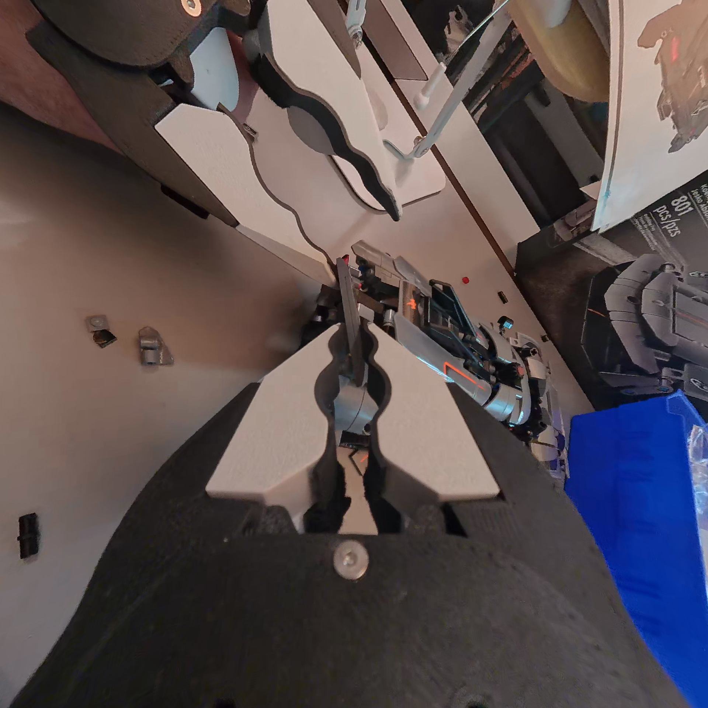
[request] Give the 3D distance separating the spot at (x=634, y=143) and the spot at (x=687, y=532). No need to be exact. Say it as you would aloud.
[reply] twenty-eight centimetres
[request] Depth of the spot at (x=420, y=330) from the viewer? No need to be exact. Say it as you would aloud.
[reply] sixteen centimetres
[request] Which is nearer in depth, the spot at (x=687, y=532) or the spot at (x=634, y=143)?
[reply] the spot at (x=634, y=143)
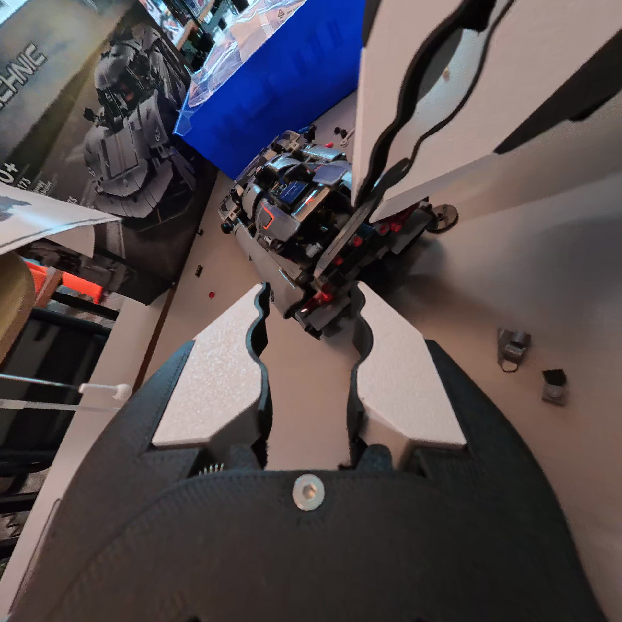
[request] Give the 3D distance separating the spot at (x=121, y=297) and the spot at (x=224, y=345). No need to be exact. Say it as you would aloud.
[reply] two hundred ninety-two centimetres
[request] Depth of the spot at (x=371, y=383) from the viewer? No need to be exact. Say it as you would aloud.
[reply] eight centimetres
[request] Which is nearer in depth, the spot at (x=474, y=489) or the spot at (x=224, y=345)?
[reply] the spot at (x=474, y=489)
